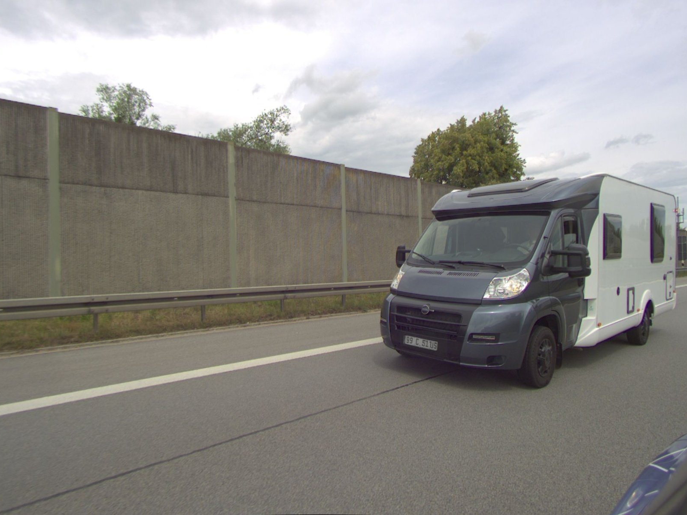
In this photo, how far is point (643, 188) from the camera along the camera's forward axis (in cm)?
705

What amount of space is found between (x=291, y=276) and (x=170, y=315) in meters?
4.20

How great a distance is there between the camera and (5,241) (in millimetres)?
7670

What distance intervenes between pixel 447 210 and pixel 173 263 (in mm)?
6505

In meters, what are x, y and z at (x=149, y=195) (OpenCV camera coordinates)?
(-4.45, -1.38, 9.53)

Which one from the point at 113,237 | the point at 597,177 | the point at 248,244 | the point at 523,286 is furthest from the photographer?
the point at 248,244

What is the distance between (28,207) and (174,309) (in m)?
3.42

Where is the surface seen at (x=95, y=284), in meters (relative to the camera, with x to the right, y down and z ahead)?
(-5.23, 0.54, 8.71)

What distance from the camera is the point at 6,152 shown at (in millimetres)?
7694

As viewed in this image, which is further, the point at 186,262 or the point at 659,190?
the point at 186,262

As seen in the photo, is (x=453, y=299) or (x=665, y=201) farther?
(x=665, y=201)

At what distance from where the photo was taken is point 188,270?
1012cm

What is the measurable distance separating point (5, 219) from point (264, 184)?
5.90 meters

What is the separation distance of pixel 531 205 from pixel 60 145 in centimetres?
873

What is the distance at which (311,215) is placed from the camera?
503 inches

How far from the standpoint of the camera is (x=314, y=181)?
42.2 ft

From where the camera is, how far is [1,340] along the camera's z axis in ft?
20.3

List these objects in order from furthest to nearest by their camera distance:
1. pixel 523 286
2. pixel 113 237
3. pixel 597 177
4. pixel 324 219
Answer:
pixel 324 219
pixel 113 237
pixel 597 177
pixel 523 286

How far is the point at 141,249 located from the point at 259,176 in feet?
12.2

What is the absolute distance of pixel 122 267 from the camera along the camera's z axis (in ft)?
29.8

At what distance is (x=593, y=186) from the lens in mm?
5656

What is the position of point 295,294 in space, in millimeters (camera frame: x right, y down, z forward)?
(-1122, 811, 9807)

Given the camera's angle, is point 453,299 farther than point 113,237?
No
